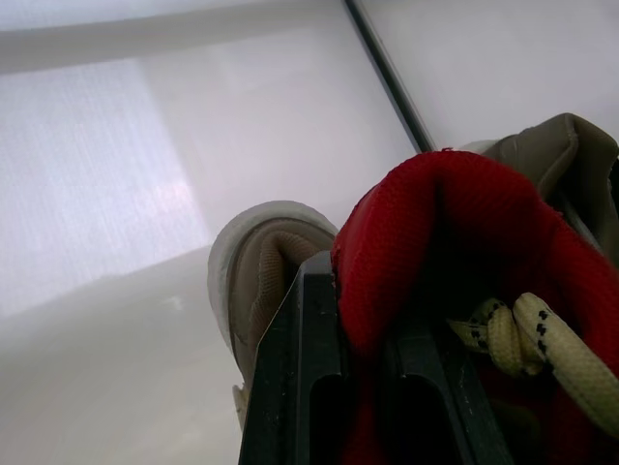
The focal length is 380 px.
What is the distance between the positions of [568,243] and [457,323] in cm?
2.4

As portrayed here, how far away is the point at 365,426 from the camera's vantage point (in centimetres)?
6.1

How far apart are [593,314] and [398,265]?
0.107 ft

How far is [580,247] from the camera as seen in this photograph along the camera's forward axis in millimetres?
66

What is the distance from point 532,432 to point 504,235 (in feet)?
0.107

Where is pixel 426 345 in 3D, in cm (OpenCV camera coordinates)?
(1.9, 1.9, 6.3)

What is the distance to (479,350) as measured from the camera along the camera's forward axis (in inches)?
2.72

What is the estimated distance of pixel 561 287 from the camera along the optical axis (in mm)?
67

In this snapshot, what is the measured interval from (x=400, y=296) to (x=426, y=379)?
0.043ft

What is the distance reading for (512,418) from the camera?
0.208 ft

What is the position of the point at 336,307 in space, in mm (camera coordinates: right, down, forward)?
(4, 14, 69)

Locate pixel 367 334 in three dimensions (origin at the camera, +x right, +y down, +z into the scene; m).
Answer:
(0.009, 0.017, 0.064)

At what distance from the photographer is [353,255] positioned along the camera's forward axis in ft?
0.219

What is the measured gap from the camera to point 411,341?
6.4cm

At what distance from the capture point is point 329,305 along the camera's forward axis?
0.069 m

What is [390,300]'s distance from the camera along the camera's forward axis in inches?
2.46
